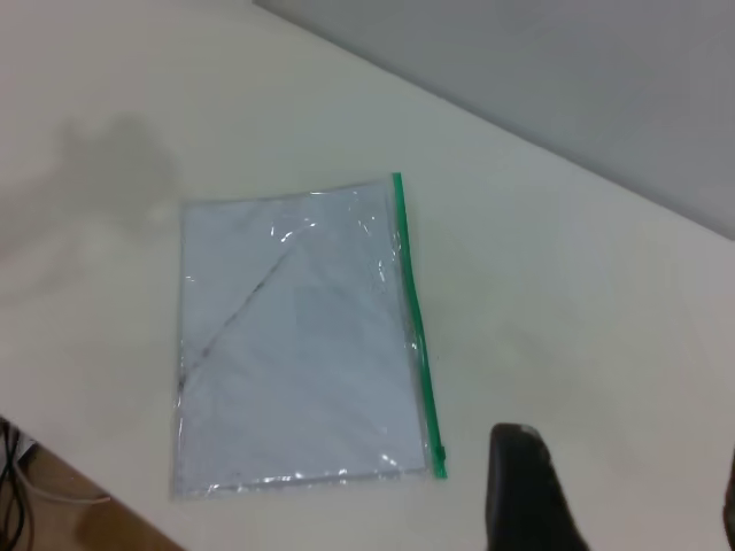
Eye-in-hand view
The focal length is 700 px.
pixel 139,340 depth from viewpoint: 66.8 centimeters
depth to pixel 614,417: 65.3 centimeters
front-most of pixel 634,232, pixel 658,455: pixel 658,455
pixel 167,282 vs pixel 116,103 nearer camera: pixel 167,282
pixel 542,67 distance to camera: 73.9 centimeters
